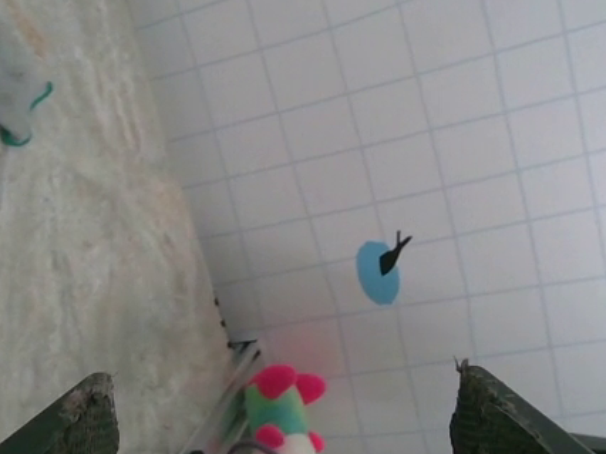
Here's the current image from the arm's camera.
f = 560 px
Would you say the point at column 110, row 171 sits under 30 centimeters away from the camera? no
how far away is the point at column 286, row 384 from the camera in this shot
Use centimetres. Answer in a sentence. I'd say 66.5 centimeters.
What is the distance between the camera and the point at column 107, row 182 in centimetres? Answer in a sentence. Its depth is about 50.5 centimeters.
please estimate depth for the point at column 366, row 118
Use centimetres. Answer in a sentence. The camera is 65.8 centimeters from the point at column 366, row 118.
